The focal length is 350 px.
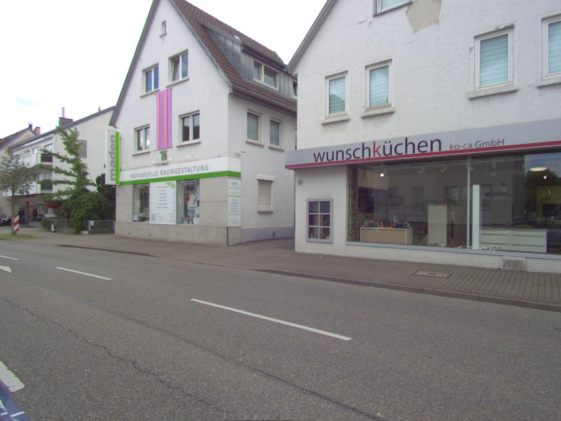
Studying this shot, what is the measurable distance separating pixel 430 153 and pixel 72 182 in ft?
117

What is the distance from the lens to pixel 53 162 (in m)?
33.5

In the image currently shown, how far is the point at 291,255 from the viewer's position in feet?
39.3

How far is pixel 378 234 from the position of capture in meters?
11.5

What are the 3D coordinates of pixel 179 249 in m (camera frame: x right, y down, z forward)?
(-4.17, 1.58, 14.21)

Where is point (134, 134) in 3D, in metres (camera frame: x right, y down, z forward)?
(-8.38, -4.25, 19.74)

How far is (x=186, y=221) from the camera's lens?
56.1ft

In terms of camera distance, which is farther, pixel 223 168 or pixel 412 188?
pixel 223 168

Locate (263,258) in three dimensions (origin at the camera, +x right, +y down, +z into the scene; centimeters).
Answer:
(-58, 156, 1172)

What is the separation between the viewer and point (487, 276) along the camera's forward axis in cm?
809

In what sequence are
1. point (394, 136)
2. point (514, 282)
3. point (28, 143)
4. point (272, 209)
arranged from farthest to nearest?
point (28, 143) → point (272, 209) → point (394, 136) → point (514, 282)

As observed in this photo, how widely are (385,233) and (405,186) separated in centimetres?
360

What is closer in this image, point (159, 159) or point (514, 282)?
point (514, 282)

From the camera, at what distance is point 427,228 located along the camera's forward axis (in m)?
12.5

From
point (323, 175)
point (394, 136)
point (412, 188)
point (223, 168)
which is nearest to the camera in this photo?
point (394, 136)

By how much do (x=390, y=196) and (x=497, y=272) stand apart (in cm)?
621

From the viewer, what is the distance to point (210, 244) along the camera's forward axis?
15512 mm

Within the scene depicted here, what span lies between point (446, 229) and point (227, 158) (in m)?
8.84

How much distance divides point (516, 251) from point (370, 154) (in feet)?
14.5

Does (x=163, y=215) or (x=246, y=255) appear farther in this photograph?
(x=163, y=215)

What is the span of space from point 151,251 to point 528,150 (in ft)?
42.3

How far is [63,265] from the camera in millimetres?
10464

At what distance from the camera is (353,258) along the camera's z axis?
437 inches
